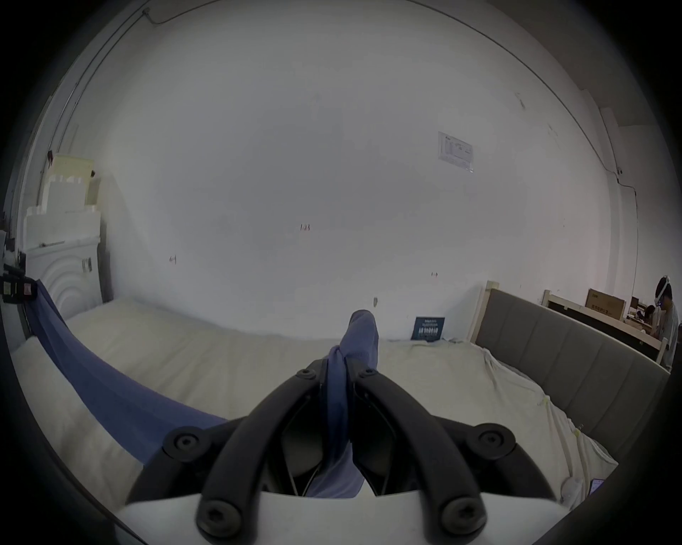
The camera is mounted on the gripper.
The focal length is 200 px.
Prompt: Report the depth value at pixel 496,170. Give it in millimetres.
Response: Approximately 830 millimetres.

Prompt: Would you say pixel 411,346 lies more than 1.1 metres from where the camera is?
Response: No

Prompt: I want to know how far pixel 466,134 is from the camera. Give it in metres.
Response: 0.777 metres.

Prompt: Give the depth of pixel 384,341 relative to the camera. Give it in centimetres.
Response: Looks like 86.1 centimetres.

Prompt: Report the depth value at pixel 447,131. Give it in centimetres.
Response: Close to 76.7 centimetres.

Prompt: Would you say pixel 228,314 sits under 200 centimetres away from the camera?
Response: Yes

